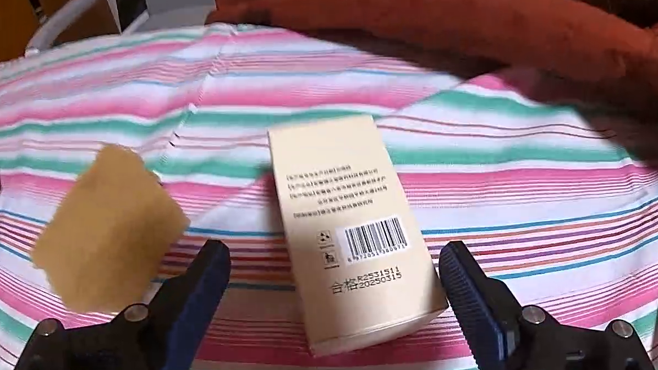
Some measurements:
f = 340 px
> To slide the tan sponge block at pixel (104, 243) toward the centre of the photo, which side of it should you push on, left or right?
left
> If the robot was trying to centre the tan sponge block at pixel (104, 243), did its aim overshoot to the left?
no
